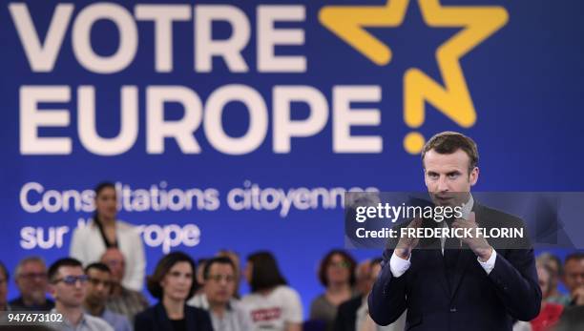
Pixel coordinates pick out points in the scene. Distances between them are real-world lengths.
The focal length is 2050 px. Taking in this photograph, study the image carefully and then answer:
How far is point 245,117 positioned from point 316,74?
645 millimetres

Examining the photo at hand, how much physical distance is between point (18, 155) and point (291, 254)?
7.61 feet

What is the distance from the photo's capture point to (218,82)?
52.5 feet

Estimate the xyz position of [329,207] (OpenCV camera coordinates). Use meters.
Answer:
(0.29, 0.33, 16.02)

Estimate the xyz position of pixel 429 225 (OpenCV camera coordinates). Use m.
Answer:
(0.35, 0.15, 5.25)

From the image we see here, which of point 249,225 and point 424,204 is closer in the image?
point 424,204

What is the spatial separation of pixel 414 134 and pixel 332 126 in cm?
65

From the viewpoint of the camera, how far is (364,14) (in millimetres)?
16113

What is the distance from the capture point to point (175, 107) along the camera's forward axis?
1591cm

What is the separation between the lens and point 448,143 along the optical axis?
545cm

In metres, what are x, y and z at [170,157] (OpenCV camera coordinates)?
(-0.95, -0.06, 15.99)

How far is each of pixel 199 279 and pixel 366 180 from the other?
2443 millimetres

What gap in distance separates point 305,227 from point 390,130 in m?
1.02

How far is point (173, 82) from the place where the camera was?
628 inches

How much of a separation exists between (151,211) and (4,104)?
1414mm

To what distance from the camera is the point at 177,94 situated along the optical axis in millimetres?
15901

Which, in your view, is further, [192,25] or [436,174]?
[192,25]

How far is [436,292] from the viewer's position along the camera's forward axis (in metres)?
5.58

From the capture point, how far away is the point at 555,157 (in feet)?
53.8

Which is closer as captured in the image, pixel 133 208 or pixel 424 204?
pixel 424 204

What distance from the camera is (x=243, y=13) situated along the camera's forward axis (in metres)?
16.0
